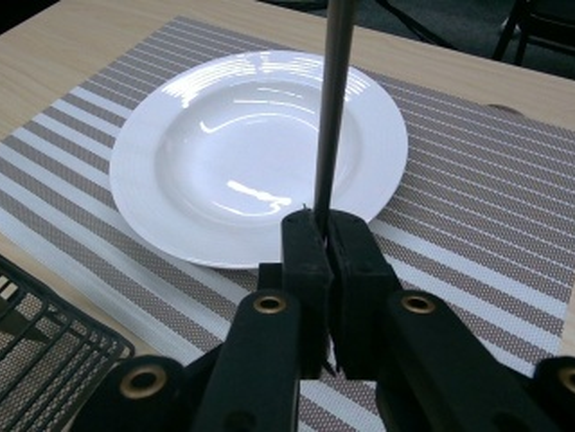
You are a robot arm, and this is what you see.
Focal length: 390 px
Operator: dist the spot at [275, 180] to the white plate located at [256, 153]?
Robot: 33 millimeters
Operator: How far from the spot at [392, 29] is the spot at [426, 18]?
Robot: 159 millimeters
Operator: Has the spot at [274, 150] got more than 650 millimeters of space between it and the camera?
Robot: No
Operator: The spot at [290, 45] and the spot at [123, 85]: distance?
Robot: 174 millimeters
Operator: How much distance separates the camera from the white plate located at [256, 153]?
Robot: 308 millimeters
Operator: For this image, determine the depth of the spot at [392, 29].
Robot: 1509 millimeters
